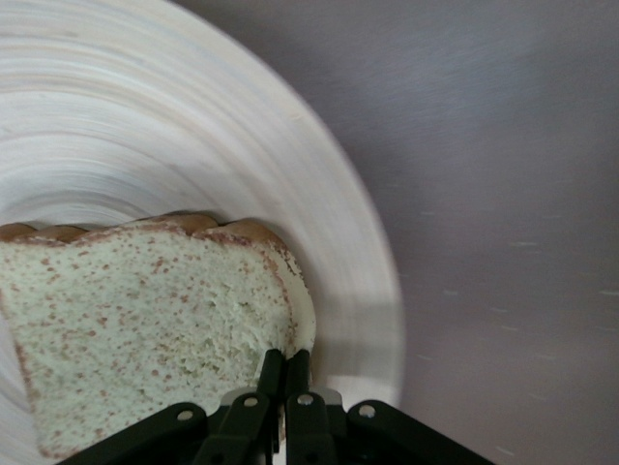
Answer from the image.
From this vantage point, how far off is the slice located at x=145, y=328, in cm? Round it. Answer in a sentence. From the lens, the slice located at x=145, y=328 is about 16 centimeters away.
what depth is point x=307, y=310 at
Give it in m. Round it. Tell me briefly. Point x=307, y=310 lies at roughly 0.16 meters from the camera.
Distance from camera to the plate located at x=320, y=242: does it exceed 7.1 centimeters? yes
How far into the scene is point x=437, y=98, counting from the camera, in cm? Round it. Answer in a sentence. Relative to the camera, point x=437, y=98 sits at a depth of 17 centimeters.
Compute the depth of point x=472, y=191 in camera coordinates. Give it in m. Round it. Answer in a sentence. In this image, the depth of point x=472, y=191 is roughly 0.18 meters.
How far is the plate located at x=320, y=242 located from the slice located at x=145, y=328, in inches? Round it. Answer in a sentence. In the real scene, the plate located at x=320, y=242 and the slice located at x=145, y=328 are separated by 3 inches, point to point.
